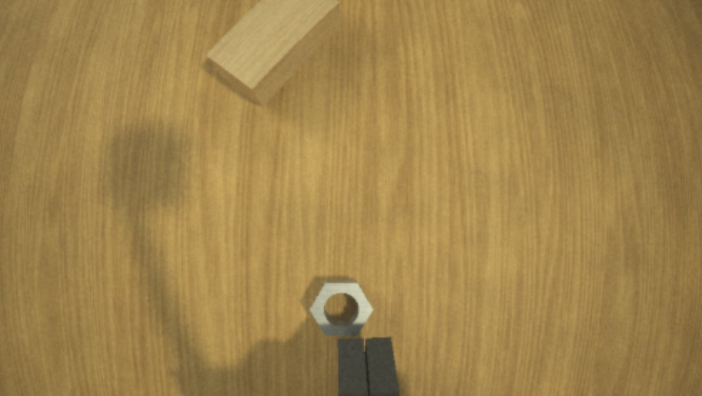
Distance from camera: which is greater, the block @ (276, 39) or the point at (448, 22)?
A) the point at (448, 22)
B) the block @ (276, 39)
A)
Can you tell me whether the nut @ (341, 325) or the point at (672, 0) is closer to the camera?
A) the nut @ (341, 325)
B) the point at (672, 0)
A)
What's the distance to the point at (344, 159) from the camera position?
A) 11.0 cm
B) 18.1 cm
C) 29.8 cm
B)
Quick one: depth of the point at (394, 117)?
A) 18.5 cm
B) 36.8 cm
A)
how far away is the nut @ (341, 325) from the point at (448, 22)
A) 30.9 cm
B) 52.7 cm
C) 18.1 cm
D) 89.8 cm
C)
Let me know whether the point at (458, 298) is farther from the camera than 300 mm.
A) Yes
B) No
B)
